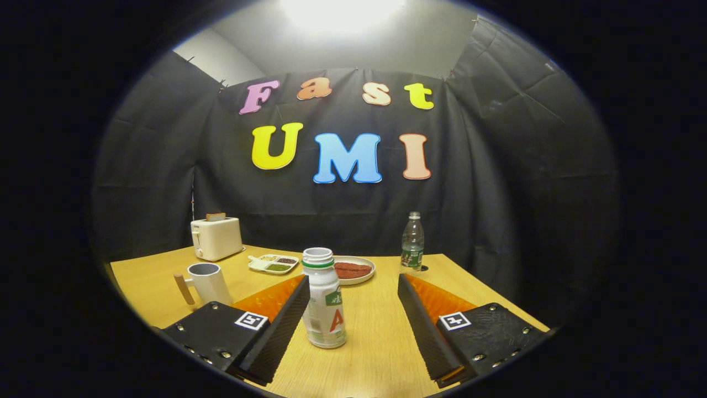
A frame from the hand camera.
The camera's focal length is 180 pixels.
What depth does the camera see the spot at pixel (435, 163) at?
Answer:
Roughly 91.8 centimeters
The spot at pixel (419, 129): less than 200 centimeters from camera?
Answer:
Yep
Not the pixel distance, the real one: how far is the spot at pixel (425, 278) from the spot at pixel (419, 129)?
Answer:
Roughly 89.0 centimeters
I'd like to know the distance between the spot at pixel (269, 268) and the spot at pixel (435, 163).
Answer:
Roughly 96.7 centimeters
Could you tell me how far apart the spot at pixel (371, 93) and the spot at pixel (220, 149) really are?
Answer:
Roughly 114.0 centimeters
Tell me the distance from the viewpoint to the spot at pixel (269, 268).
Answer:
Roughly 51.6 centimeters
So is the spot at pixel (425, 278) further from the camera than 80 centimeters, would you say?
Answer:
Nope
